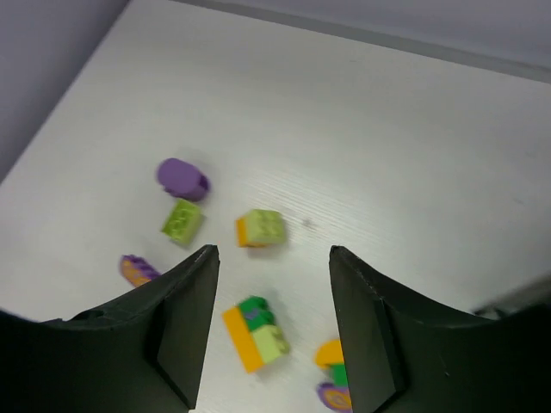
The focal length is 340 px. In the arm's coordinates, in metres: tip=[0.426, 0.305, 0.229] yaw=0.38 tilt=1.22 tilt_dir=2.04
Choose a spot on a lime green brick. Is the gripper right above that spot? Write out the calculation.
Lime green brick: at (264, 227)
Where the gripper would land: (325, 299)
Offset right in the image ≈ -0.057 m
Offset up in the image ≈ 0.071 m
Image right, in the arm's axes = (cos(yaw), sin(yaw)) = (cos(0.38), sin(0.38)) = (0.929, 0.371)
Image up, in the arm's axes = (-sin(yaw), cos(yaw)) = (-0.371, 0.929)
Move = offset right × image right + offset up × image up = -0.057 × (0.929, 0.371) + 0.071 × (-0.371, 0.929) = (-0.079, 0.045) m
Target = tip + move = (0.426, 0.305) + (-0.079, 0.045) = (0.347, 0.350) m
Distance to move = √((-0.079)² + 0.045²) = 0.091 m
Lined up (within 0.02 m)? 0.091 ≥ 0.02, so no
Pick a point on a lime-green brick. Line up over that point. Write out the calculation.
Lime-green brick: at (184, 219)
Where the gripper would land: (325, 299)
Offset right in the image ≈ -0.159 m
Offset up in the image ≈ 0.092 m
Image right, in the arm's axes = (cos(yaw), sin(yaw)) = (cos(0.38), sin(0.38)) = (0.929, 0.371)
Image up, in the arm's axes = (-sin(yaw), cos(yaw)) = (-0.371, 0.929)
Move = offset right × image right + offset up × image up = -0.159 × (0.929, 0.371) + 0.092 × (-0.371, 0.929) = (-0.182, 0.026) m
Target = tip + move = (0.426, 0.305) + (-0.182, 0.026) = (0.244, 0.331) m
Distance to move = √((-0.182)² + 0.026²) = 0.184 m
Lined up already (within 0.02 m)? 0.184 ≥ 0.02, so no
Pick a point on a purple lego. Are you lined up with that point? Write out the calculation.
Purple lego: at (181, 178)
Where the gripper would land: (325, 299)
Offset right in the image ≈ -0.161 m
Offset up in the image ≈ 0.140 m
Image right, in the arm's axes = (cos(yaw), sin(yaw)) = (cos(0.38), sin(0.38)) = (0.929, 0.371)
Image up, in the arm's axes = (-sin(yaw), cos(yaw)) = (-0.371, 0.929)
Move = offset right × image right + offset up × image up = -0.161 × (0.929, 0.371) + 0.140 × (-0.371, 0.929) = (-0.202, 0.070) m
Target = tip + move = (0.426, 0.305) + (-0.202, 0.070) = (0.224, 0.375) m
Distance to move = √((-0.202)² + 0.070²) = 0.214 m
Lined up (within 0.02 m)? 0.214 ≥ 0.02, so no
